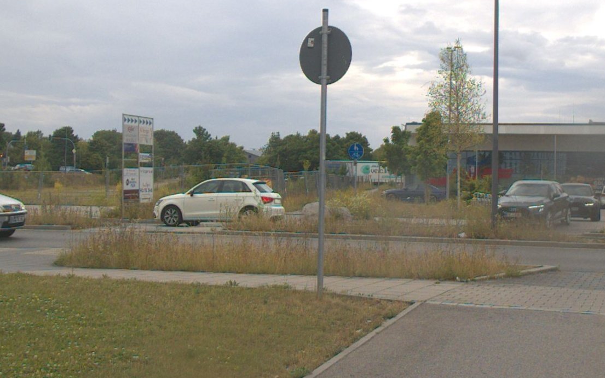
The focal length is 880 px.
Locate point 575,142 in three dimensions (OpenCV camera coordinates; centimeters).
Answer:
(2368, -387, 7636)

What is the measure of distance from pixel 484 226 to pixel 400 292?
9976mm

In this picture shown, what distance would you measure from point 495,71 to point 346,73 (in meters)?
12.3

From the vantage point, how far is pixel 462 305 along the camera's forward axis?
9.25 m

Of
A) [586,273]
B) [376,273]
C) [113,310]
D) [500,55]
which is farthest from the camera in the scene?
[500,55]

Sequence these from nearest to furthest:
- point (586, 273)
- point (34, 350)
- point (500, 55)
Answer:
point (34, 350)
point (586, 273)
point (500, 55)

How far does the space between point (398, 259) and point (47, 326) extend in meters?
7.18

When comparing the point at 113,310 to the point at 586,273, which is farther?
the point at 586,273

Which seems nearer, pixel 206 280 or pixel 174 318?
pixel 174 318

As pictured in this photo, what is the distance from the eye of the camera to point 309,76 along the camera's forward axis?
9.30m

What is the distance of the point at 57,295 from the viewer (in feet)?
30.1

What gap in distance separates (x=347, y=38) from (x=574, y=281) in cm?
564

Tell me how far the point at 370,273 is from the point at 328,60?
429 centimetres

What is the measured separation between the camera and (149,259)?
1409 cm

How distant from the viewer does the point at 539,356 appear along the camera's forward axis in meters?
6.92

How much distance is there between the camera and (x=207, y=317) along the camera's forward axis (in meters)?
8.24

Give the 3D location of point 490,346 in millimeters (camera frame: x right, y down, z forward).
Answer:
(1549, 1238, 7336)

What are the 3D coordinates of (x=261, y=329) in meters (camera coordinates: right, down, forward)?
(-0.35, 1.16, 7.80)

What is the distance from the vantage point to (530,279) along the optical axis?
42.0ft

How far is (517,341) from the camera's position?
7521mm

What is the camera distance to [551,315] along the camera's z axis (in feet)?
28.4

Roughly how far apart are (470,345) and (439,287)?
156 inches

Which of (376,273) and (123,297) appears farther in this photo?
(376,273)
